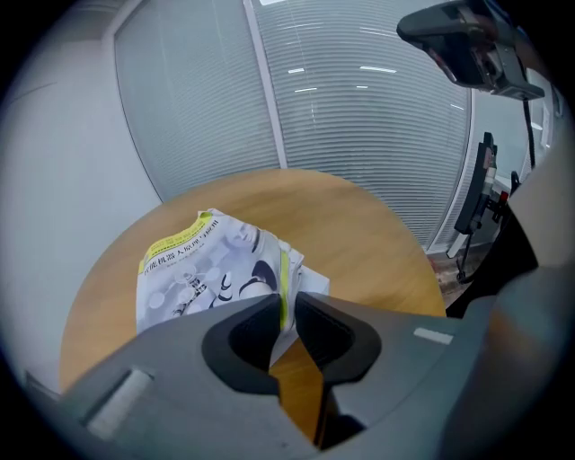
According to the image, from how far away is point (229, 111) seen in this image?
51.7 centimetres

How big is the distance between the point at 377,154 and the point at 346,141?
0.17 metres

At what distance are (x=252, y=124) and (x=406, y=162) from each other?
796 millimetres

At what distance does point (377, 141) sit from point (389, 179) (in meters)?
0.21

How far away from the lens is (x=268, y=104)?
472 mm

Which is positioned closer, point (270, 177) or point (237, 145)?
point (270, 177)

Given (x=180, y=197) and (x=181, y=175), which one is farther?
(x=181, y=175)

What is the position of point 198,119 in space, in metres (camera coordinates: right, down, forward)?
(-0.476, -0.585, 0.542)

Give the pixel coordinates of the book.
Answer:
(207, 269)

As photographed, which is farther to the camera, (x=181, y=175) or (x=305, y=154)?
(x=181, y=175)

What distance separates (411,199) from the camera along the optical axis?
619 mm

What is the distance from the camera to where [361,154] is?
1.826 ft

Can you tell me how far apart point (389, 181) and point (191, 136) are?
3.683 ft

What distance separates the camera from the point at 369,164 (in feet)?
1.89

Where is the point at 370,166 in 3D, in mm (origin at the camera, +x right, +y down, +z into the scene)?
(420, -306, 581)

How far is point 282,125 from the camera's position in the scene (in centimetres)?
53.8

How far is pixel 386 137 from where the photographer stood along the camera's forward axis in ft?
1.58

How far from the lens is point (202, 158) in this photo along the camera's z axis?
0.68 metres
